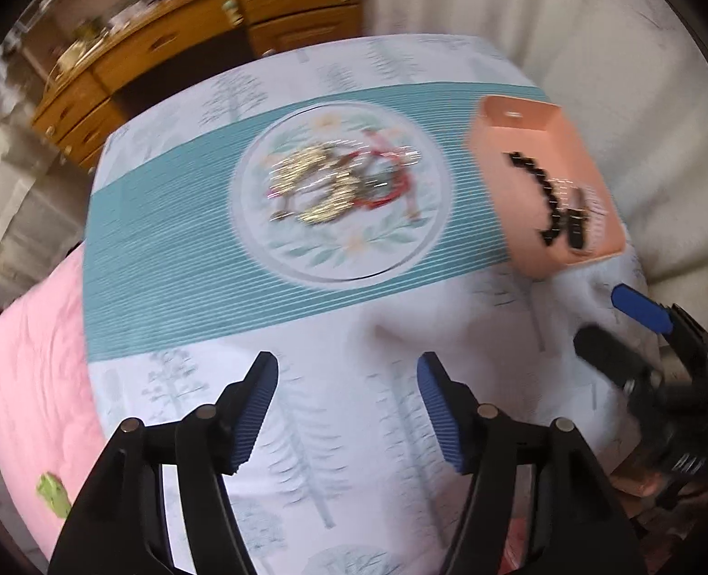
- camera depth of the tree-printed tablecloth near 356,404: 8 inches
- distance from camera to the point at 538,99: 11 inches
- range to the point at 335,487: 7 inches
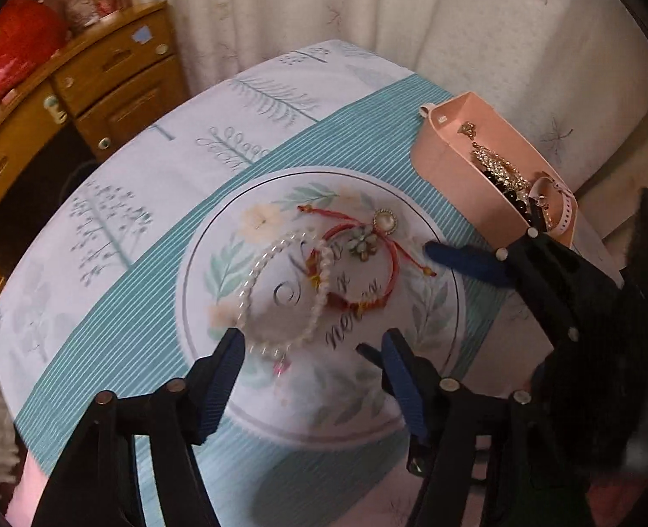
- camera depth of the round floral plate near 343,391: 6 inches
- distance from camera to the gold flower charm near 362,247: 8 inches
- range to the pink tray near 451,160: 7 inches
